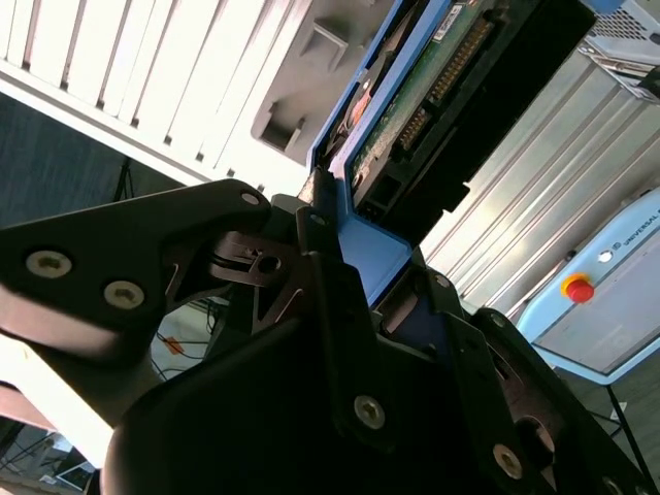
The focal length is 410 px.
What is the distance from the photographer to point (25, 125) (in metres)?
1.286

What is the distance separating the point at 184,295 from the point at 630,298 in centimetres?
61.8

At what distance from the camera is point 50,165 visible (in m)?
1.352

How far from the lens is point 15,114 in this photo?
50.01 inches

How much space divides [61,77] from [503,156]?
501mm

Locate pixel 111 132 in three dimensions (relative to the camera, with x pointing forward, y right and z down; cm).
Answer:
(47.0, -25.2, -13.1)

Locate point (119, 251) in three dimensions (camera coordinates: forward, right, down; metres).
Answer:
(0.076, -0.039, 0.001)

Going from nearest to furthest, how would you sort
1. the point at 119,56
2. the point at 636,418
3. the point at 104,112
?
the point at 119,56, the point at 104,112, the point at 636,418

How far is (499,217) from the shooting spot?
1.684 ft

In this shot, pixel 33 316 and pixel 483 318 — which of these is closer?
pixel 33 316

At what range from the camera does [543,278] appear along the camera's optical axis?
0.560 metres

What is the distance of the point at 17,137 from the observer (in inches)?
51.55

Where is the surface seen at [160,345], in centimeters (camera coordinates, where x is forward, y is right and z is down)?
(157.2, -65.2, 39.0)

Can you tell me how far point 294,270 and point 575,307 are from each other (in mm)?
557

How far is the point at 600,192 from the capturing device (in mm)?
493

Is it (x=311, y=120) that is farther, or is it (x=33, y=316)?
(x=311, y=120)

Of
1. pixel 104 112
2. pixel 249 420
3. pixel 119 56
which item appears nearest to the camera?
pixel 249 420

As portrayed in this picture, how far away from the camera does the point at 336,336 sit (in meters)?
0.077

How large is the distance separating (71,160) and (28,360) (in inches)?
60.48

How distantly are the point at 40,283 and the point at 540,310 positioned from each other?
1.906 feet

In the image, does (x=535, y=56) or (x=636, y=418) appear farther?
(x=636, y=418)

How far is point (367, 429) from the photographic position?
0.208 feet
